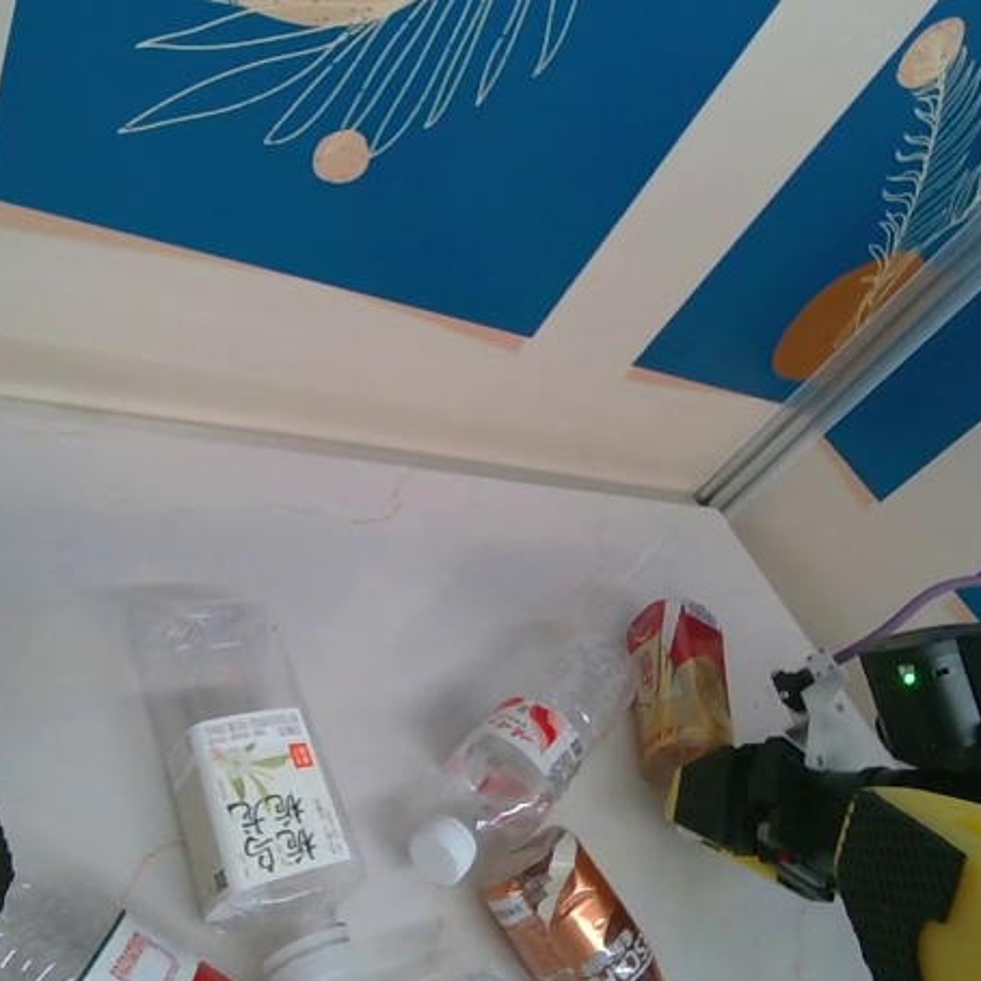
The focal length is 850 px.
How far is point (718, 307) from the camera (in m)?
0.747
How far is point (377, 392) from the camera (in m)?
0.684
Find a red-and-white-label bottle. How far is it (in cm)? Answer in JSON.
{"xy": [521, 746], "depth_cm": 47.5}
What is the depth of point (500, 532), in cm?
71.6
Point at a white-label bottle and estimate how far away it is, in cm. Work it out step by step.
Location: (251, 800)
Edges: (179, 805), (323, 755)
Apparent size = √((323 - 179)² + (805 - 755)²) = 152 px
Real size ≈ 7.2 cm
Depth = focal length · real size / apparent size = 850 · 7.2 / 152 = 40.3 cm
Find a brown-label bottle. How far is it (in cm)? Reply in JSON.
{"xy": [575, 930], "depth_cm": 42.4}
